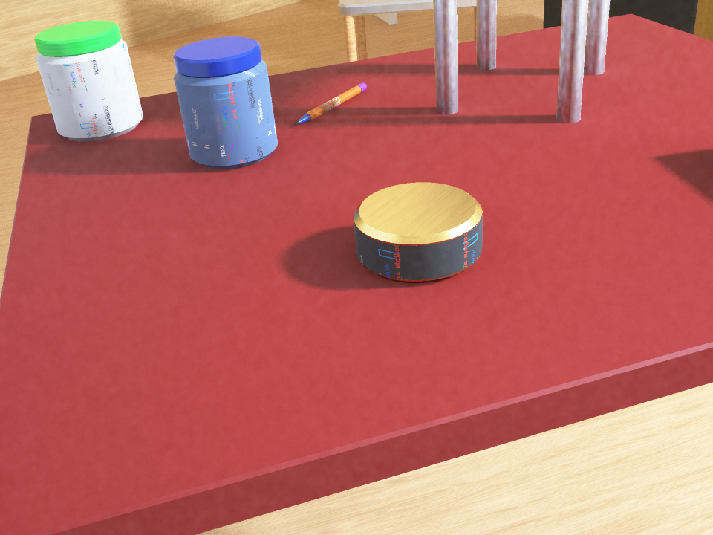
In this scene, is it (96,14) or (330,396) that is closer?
(330,396)

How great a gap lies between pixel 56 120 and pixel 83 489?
501 mm

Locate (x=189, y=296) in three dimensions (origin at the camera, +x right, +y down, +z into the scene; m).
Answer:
(-0.109, 0.019, 0.507)

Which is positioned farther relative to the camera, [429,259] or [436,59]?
[436,59]

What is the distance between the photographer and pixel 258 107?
0.663 metres

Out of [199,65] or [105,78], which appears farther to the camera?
[105,78]

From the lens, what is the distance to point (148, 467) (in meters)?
0.375

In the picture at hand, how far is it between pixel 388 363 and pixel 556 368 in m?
0.090

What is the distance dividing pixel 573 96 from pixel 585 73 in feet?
0.478

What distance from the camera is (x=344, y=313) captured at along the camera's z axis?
47.5cm

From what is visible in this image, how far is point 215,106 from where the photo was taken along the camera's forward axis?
2.121 ft

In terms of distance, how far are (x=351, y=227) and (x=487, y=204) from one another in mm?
105

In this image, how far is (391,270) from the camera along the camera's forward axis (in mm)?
494

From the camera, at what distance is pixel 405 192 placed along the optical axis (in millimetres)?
533

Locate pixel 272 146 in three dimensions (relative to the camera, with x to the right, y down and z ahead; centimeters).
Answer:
(-7.5, -10.8, 69.1)

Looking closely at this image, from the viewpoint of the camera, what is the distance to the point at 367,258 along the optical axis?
1.654ft

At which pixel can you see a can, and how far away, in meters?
(418,232), 0.483 meters

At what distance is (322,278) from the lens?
20.17 inches
